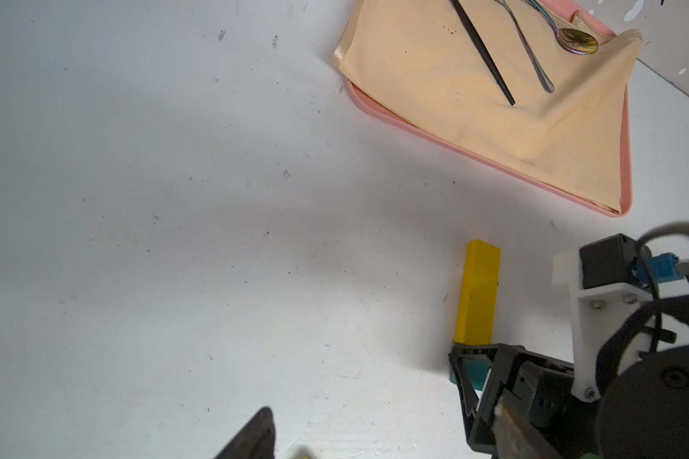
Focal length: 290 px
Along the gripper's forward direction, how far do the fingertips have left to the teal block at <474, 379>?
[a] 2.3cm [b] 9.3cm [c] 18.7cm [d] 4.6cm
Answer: [b]
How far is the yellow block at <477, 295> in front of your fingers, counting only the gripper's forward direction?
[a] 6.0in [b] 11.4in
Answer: [a]
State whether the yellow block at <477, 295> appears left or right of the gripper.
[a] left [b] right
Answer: [b]
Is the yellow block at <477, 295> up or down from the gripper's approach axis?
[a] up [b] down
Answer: [b]
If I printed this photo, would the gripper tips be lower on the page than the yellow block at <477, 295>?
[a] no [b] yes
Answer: [b]
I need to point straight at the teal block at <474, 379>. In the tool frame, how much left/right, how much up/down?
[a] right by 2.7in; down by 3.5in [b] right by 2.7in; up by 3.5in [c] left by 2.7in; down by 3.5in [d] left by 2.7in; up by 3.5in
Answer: [a]
